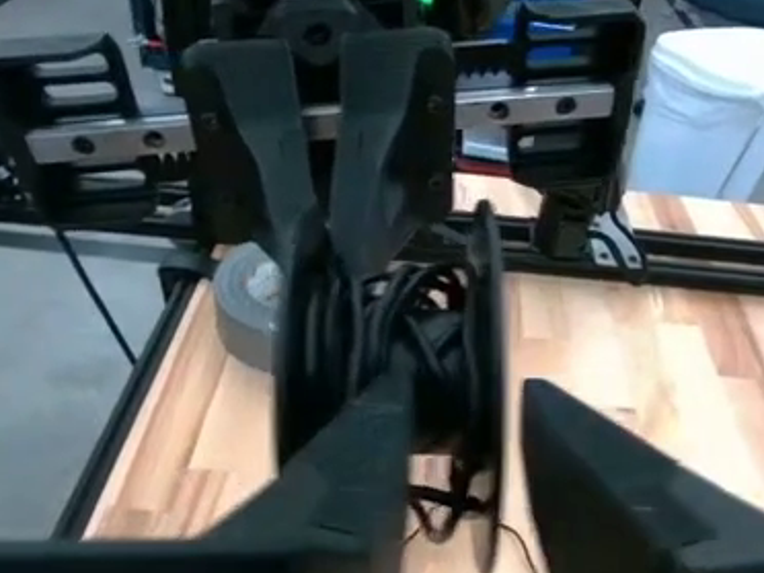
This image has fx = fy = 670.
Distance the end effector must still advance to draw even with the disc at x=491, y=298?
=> Approx. 1.8 cm.
